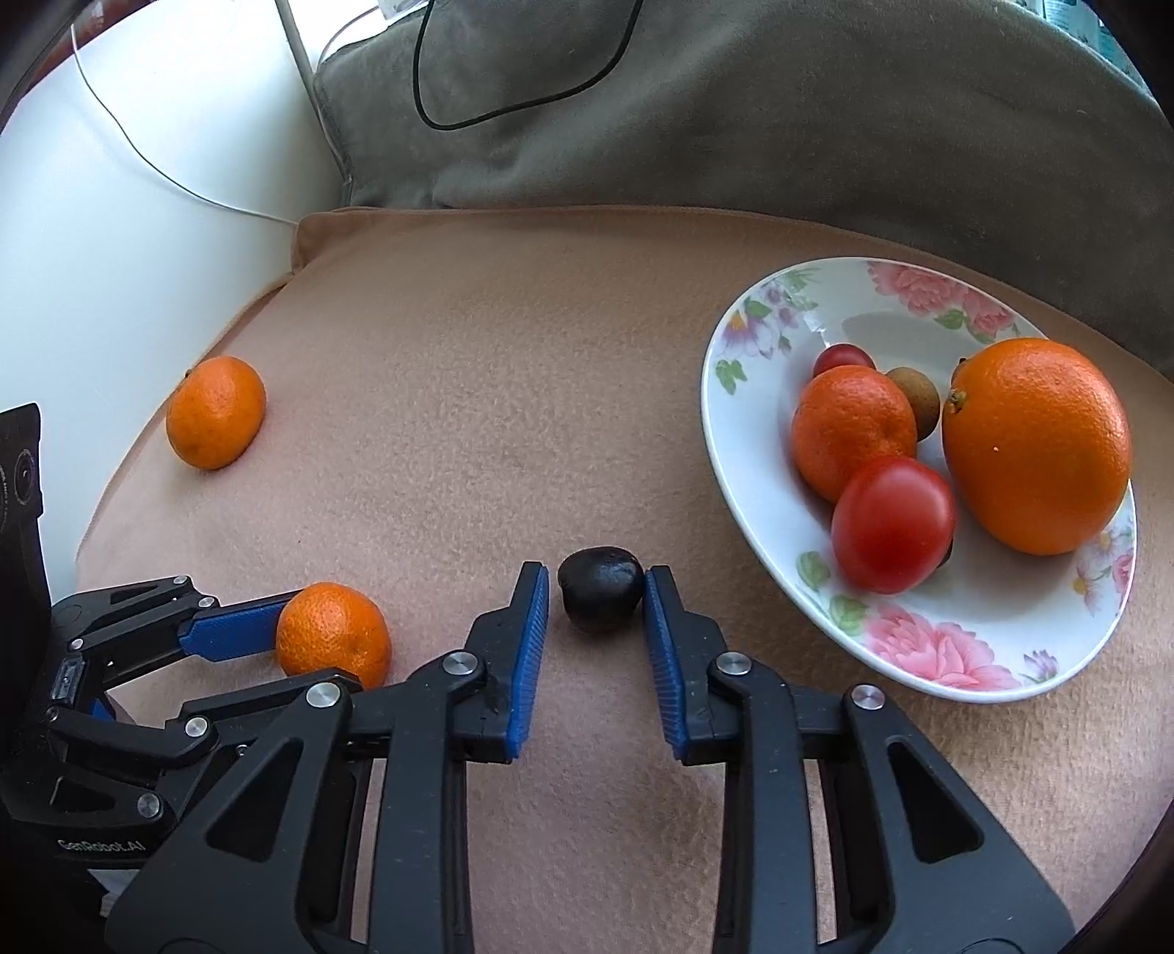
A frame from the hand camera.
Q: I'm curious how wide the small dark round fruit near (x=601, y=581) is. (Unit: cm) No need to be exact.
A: Probably around 2 centimeters.
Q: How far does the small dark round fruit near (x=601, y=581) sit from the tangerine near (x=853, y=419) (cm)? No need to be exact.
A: It comes to 8 centimeters.
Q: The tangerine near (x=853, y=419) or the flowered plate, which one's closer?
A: The tangerine is closer.
